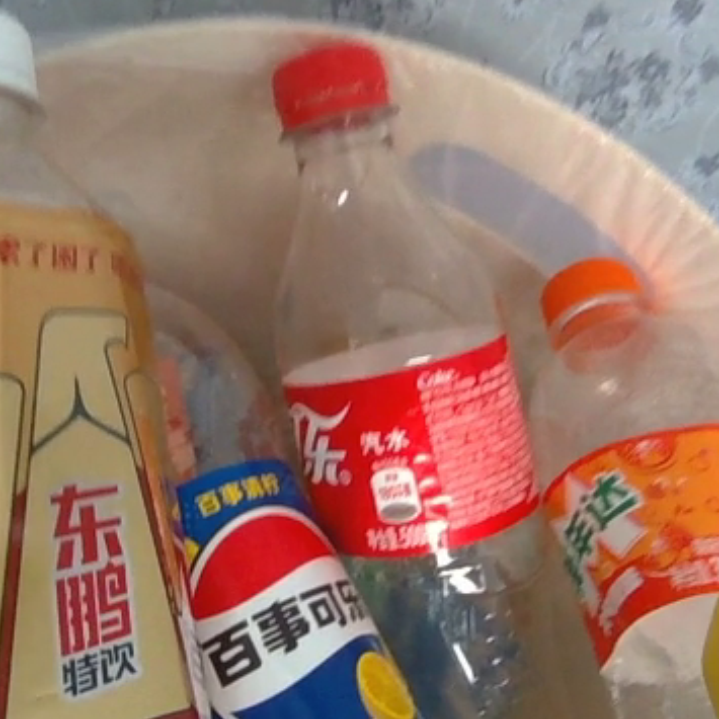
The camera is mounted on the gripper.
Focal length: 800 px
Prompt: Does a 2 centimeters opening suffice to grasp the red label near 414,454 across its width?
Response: No.

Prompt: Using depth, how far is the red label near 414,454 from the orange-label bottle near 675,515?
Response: The segment joining the red label near 414,454 and the orange-label bottle near 675,515 has a length of 6.0 centimeters.

